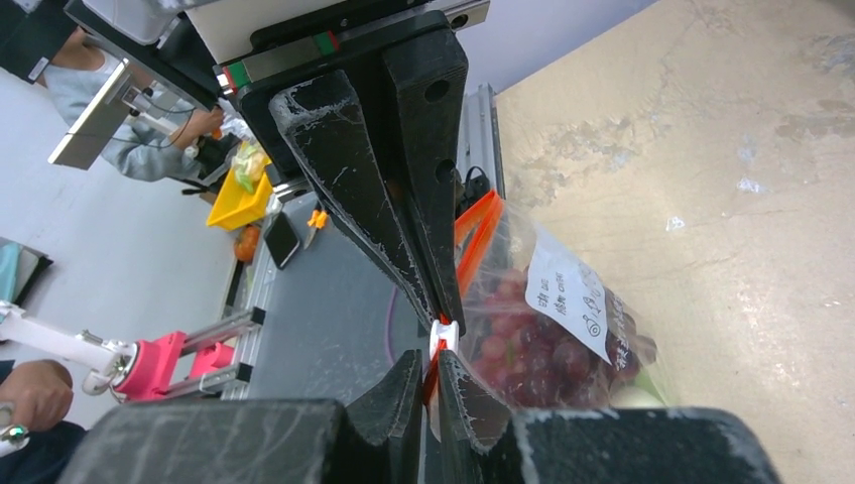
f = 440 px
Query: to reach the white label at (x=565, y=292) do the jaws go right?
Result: yep
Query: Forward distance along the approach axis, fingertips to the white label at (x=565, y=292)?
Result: 8.6cm
